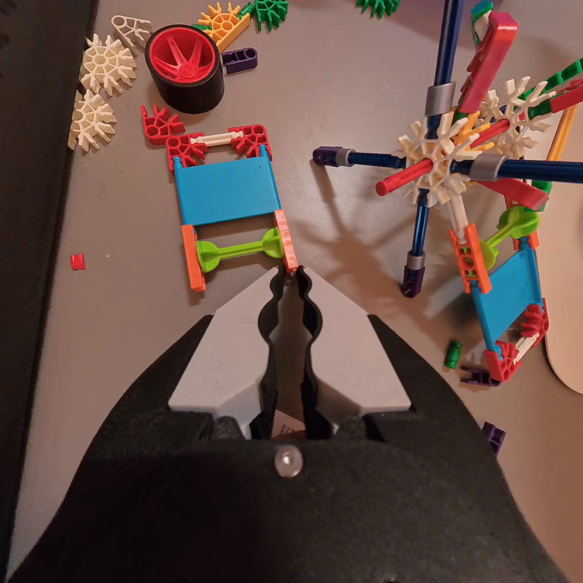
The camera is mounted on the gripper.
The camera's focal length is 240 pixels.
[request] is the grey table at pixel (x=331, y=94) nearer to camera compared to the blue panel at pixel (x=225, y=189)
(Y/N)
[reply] N
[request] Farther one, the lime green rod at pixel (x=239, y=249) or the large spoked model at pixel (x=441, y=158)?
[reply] the lime green rod
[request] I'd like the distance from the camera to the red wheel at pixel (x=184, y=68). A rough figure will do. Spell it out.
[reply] sixteen centimetres
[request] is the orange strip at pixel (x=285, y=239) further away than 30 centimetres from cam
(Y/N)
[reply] N
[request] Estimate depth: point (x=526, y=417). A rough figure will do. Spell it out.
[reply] sixteen centimetres
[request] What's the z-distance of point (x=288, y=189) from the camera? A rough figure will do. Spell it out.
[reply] sixteen centimetres
